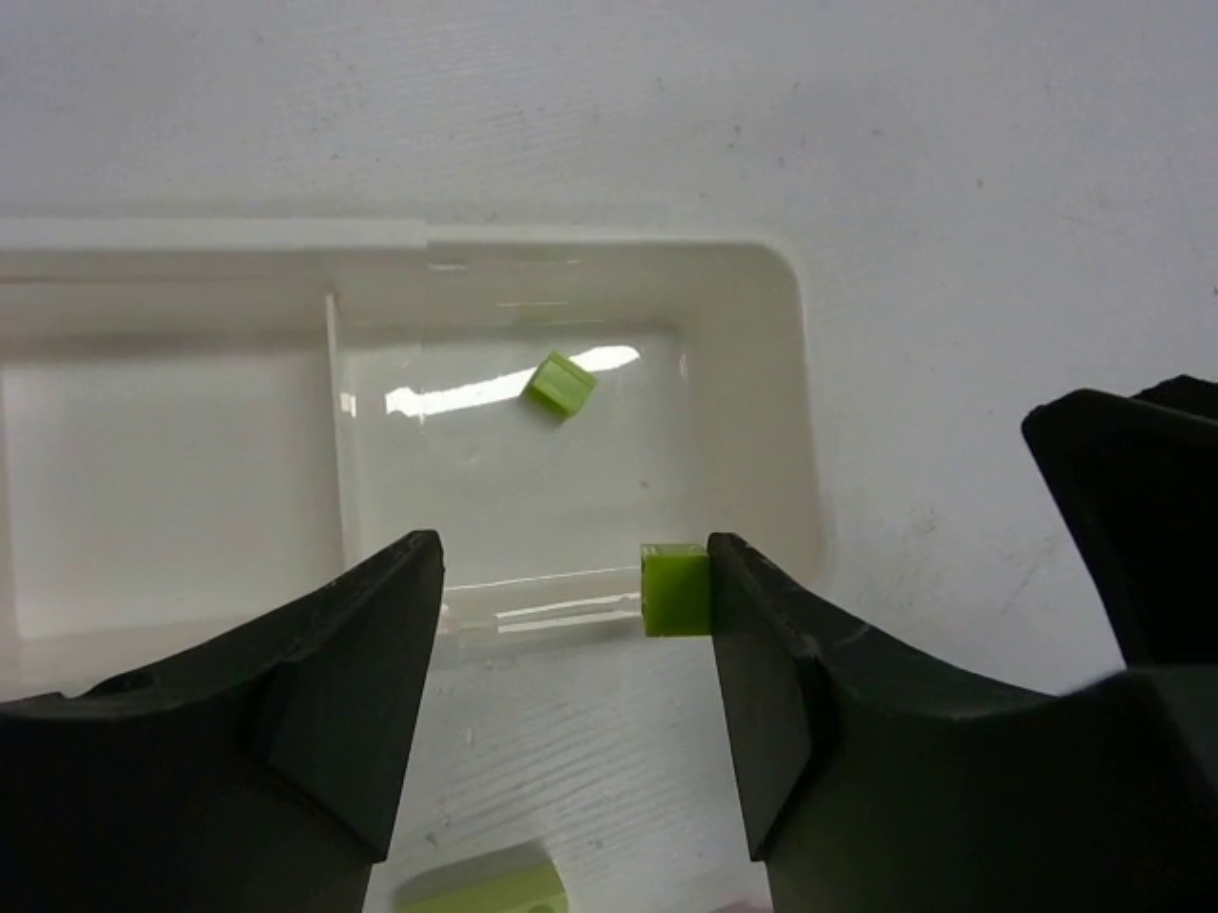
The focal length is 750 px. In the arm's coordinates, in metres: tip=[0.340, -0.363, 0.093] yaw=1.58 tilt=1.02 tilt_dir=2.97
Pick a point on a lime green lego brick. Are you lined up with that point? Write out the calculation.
Lime green lego brick: at (674, 569)
Where the gripper would land, going straight down: (525, 547)
Offset right in the picture ≈ 0.017 m
Offset up in the picture ≈ -0.004 m
Picture right, in the arm's axes = (cos(yaw), sin(yaw)) = (cos(1.58), sin(1.58)) = (-0.009, 1.000)
Picture up, in the arm's axes = (-sin(yaw), cos(yaw)) = (-1.000, -0.009)
Move = offset right × picture right + offset up × picture up = 0.017 × (-0.009, 1.000) + (-0.004) × (-1.000, -0.009) = (0.004, 0.017) m
New position = tip + move = (0.340, -0.363) + (0.004, 0.017) = (0.344, -0.346) m
Distance to move = √(0.004² + 0.017²) = 0.017 m
Lined up (within 0.02 m)? 0.017 < 0.02, so yes
